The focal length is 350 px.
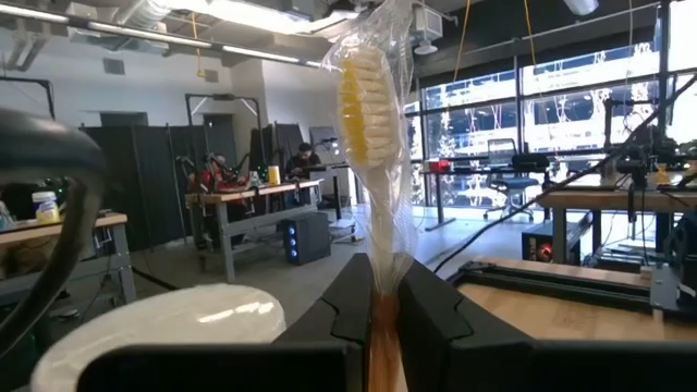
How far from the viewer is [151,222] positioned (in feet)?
15.84

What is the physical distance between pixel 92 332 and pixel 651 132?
212.1cm

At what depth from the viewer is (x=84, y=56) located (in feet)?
14.61

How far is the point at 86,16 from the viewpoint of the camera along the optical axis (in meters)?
3.67

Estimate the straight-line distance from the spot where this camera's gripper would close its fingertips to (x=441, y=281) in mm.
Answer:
28

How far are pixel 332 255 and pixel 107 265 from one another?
219.1 cm

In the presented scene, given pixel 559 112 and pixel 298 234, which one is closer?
pixel 298 234

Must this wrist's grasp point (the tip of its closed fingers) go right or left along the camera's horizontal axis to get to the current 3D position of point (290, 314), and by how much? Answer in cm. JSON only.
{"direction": "left", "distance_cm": 47.4}

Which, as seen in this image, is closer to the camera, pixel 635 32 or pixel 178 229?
pixel 635 32

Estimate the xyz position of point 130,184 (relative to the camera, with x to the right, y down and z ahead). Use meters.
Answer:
(-2.959, -0.200, 4.695)

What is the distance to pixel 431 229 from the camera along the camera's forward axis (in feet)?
15.25

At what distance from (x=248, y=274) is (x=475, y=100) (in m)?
3.69

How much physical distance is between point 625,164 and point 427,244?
2.56m

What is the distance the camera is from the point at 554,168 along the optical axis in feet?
12.09

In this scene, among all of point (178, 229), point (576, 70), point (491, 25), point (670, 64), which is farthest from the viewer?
point (178, 229)

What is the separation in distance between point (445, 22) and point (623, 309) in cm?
521.6

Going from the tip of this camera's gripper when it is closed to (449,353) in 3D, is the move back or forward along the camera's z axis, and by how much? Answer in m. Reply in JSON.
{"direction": "back", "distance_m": 0.052}

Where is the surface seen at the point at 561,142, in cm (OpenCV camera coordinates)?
(250.7, -68.3, 416.4)

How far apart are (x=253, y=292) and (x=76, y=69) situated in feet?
18.68

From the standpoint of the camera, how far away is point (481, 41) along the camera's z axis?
4.65 metres

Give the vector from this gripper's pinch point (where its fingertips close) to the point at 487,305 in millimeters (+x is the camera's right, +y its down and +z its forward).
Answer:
(231, 168, 510)

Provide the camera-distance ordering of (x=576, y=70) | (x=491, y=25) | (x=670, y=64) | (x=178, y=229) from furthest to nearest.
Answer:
(x=178, y=229)
(x=491, y=25)
(x=576, y=70)
(x=670, y=64)

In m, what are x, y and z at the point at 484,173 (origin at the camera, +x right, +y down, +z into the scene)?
(1.669, -0.323, 4.406)

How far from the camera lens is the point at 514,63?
4428 millimetres

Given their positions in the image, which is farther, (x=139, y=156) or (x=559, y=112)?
(x=139, y=156)

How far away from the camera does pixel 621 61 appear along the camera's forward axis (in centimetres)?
373.4

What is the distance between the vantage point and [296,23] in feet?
14.07
